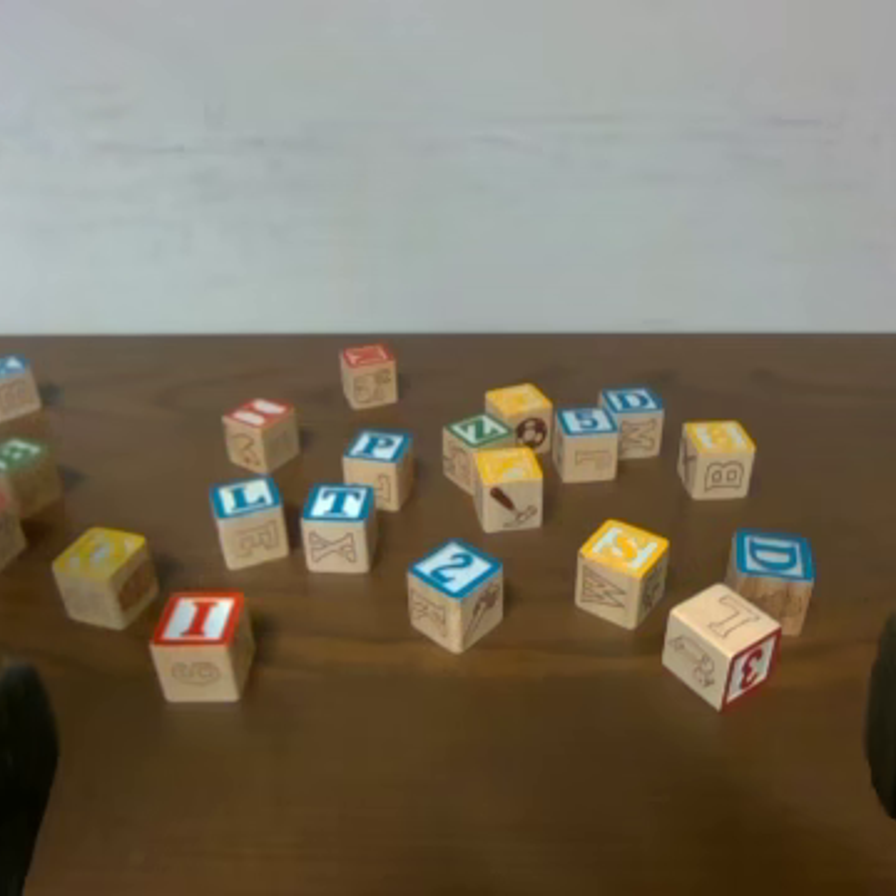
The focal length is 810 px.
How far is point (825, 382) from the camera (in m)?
0.549
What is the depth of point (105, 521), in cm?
42.1
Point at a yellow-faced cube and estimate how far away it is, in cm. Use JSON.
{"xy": [105, 576], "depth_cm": 33.7}
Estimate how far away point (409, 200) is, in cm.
57.9
